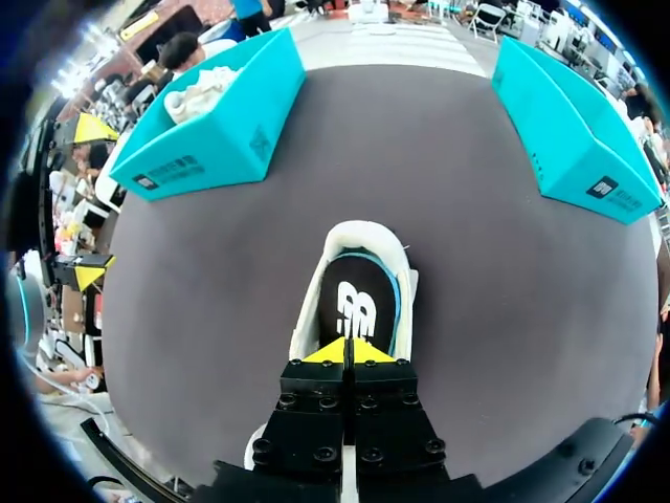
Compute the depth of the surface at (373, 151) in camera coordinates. 0.275 m.
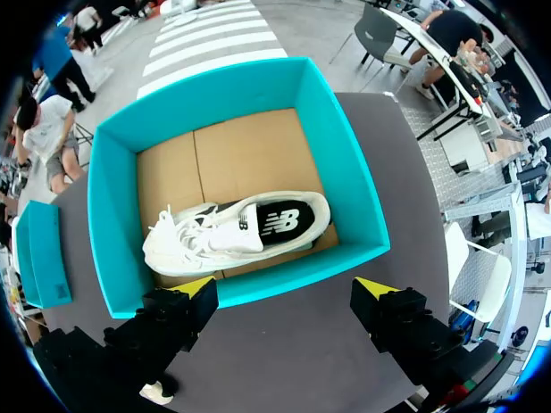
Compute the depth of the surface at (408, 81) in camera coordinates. 1.461 m.
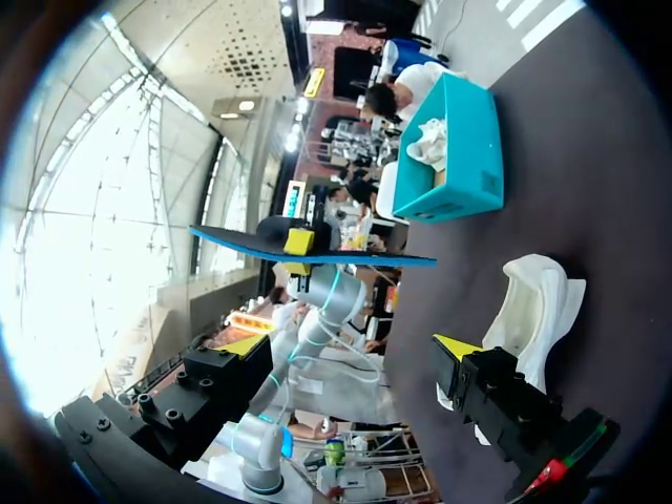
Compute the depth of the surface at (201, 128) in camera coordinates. 4.106 m.
